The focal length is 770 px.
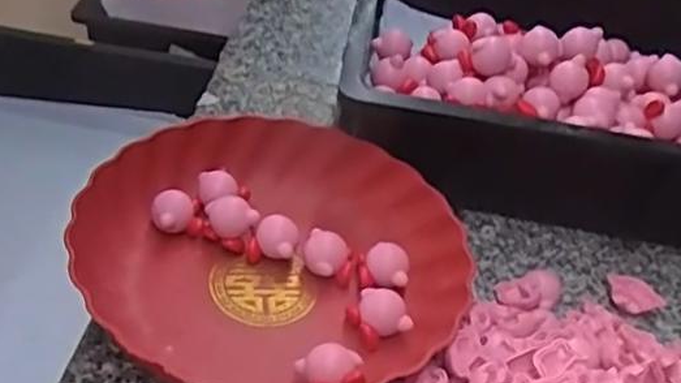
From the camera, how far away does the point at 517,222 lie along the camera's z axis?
585 mm

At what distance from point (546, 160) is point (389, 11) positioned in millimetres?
256

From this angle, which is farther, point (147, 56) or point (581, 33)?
point (147, 56)

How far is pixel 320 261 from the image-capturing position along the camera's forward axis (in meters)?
0.494

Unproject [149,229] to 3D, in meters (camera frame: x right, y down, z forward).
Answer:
(-0.131, 0.026, 0.514)

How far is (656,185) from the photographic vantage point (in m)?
0.547

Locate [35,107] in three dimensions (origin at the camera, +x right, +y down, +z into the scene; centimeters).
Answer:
(-39.1, -10.8, 96.3)

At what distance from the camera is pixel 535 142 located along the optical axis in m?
0.533

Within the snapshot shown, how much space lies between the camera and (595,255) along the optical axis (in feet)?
1.884

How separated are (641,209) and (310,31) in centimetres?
34.1

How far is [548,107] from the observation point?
0.600 metres

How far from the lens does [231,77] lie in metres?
0.670

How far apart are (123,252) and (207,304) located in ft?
0.204

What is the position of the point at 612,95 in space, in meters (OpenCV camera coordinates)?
(0.203, -0.071, 0.607)

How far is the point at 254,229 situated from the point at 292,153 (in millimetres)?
82

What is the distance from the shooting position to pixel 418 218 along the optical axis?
0.529 m

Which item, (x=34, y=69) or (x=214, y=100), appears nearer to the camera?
(x=214, y=100)

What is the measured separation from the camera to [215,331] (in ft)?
1.509

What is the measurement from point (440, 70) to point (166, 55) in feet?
1.458

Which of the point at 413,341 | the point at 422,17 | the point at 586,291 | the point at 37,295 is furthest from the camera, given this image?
the point at 37,295

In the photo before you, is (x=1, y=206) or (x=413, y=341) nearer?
(x=413, y=341)

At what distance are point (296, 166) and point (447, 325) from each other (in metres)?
0.176

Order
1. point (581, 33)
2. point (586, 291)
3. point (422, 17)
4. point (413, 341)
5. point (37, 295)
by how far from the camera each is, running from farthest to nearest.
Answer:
point (37, 295) → point (422, 17) → point (581, 33) → point (586, 291) → point (413, 341)
